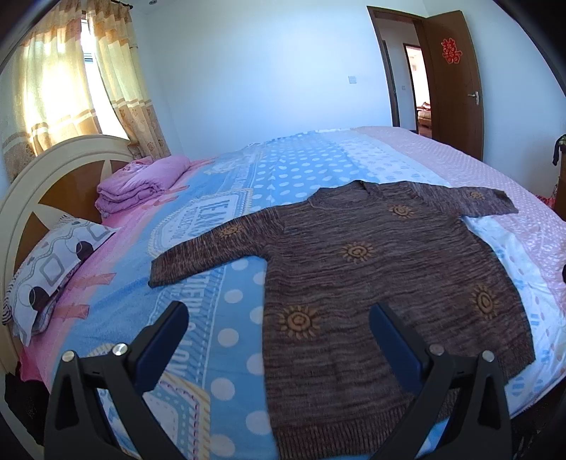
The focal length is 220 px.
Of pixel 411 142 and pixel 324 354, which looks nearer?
pixel 324 354

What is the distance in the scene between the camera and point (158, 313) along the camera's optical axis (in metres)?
0.315

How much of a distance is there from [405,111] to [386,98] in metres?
2.003

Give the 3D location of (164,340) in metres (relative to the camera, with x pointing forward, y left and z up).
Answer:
(0.078, 0.049, -0.043)

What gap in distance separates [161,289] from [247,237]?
0.669 feet

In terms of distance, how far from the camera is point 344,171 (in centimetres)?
63.1

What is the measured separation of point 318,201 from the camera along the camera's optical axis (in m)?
0.505

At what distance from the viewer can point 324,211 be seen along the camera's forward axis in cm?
46.4

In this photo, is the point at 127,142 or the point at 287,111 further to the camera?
the point at 287,111

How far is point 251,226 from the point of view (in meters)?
0.474

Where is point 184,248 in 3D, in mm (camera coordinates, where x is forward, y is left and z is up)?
(465, 210, -16)

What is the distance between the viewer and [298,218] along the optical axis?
469 millimetres

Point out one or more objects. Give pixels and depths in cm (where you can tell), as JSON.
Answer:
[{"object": "bed", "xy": [225, 217], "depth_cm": 56.0}, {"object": "headboard", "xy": [46, 173]}, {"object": "brown knitted sweater", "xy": [371, 283], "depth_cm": 27.9}]

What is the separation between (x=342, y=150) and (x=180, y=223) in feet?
2.283

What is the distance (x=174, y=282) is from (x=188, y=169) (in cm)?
113.5

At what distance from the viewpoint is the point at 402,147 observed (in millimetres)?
774

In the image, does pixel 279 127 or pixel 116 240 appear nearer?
pixel 116 240

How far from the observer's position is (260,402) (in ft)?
0.618
